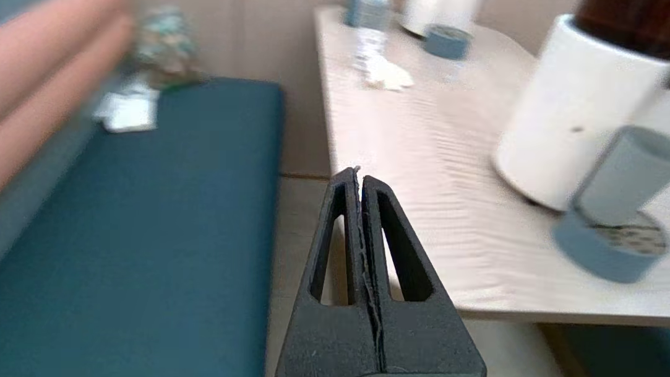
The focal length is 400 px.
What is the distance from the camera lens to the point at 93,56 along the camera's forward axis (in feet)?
3.077

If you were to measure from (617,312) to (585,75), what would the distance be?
28.5 centimetres

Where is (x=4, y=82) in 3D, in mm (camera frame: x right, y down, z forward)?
(-540, -174, 633)

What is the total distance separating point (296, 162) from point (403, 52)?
819 millimetres

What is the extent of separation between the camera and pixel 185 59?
4.332 ft

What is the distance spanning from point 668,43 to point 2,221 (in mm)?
1007

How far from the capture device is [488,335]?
1292mm

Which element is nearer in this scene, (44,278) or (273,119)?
(44,278)

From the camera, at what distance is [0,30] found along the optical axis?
65.3cm

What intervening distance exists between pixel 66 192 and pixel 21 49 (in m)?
0.308

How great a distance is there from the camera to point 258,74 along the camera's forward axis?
1.492 m

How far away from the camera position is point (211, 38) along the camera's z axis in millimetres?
1389

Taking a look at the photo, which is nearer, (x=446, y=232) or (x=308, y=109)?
(x=446, y=232)

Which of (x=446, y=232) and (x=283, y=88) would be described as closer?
(x=446, y=232)

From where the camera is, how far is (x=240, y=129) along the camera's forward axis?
45.46 inches

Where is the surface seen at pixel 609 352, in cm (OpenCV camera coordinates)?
(69.8, 41.9, 103.2)

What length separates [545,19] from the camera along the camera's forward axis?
1435 millimetres

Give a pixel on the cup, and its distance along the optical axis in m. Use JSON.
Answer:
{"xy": [628, 177], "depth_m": 0.479}
